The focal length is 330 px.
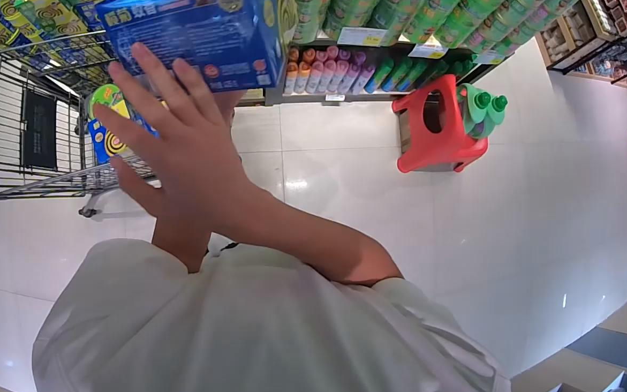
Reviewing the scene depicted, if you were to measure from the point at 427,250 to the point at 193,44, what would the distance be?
5.473 feet

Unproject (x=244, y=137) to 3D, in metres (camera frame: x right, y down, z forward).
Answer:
(-0.315, -0.265, 1.473)

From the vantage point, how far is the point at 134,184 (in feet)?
0.80

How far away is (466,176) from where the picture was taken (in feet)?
5.57

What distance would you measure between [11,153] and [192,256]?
77.6 cm

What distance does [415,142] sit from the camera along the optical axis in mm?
1433

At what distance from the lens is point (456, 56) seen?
51.44 inches

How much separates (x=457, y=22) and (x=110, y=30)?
1054mm

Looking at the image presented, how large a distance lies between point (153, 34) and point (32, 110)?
918mm

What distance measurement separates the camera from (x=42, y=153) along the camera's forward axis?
2.493 ft

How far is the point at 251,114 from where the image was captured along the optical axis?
59.69 inches

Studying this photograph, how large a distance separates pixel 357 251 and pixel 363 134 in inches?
51.71

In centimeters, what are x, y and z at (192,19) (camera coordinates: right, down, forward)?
(-8.2, -12.5, 19.7)

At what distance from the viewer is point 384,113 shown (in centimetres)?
168.8

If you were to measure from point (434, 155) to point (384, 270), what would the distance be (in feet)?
3.80

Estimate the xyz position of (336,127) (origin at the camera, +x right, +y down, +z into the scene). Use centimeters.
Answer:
(11.8, -33.7, 162.4)

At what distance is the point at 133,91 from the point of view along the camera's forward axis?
0.733ft

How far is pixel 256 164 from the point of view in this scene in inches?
58.77
